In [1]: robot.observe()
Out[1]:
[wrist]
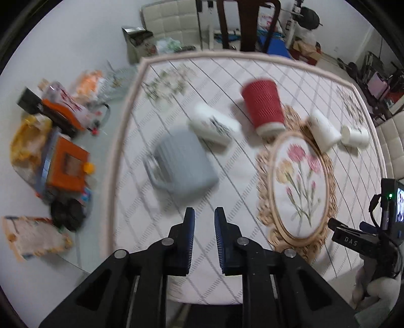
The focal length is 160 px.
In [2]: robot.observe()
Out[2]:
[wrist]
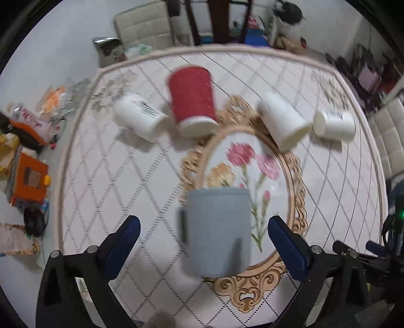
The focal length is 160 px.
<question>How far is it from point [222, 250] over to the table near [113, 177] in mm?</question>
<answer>234 mm.</answer>
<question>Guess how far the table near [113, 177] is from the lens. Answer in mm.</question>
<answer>260 mm.</answer>
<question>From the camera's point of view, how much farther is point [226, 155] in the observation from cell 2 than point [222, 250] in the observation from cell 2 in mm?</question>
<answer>115 mm.</answer>
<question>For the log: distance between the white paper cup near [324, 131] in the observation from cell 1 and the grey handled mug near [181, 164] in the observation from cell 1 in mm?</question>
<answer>310 mm.</answer>
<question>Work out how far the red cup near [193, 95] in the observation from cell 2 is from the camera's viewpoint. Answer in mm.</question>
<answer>219 mm.</answer>
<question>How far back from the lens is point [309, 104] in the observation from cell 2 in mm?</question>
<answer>287 mm.</answer>
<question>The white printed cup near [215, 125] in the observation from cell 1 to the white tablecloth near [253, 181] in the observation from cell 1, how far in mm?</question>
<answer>131 mm.</answer>
